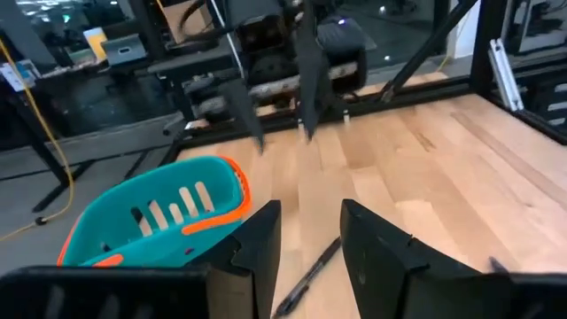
In the wrist view, the vertical jog that puts the tool tip in line with the black pen seen at <288, 305> is 0.207 metres down.
For the fingers to line up with the black pen seen at <288, 305>, the hand should shift 0.008 metres to the left.
Along where the gripper points, the separation between its tips and the black pen seen at <288, 305> is 0.152 metres.
